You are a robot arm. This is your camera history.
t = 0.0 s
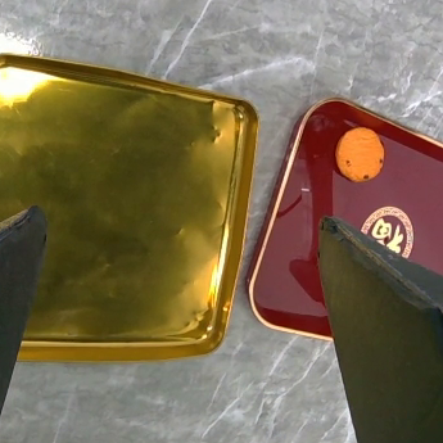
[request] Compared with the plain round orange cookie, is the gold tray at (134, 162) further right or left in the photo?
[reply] Left
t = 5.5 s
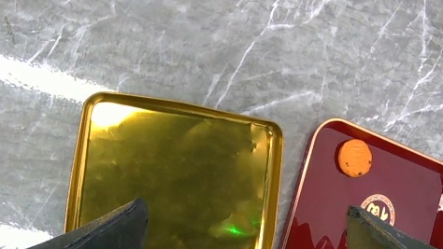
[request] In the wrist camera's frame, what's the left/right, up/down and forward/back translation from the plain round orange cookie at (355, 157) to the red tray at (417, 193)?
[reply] 8.8 cm to the right / 4.2 cm down / 4.8 cm forward
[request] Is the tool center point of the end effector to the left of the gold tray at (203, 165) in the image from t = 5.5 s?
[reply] Nope
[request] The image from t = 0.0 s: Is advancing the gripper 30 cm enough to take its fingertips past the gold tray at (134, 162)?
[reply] Yep
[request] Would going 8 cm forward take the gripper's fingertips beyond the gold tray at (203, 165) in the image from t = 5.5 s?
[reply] Nope
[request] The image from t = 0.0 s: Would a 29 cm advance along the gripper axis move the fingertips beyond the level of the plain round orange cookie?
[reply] Yep
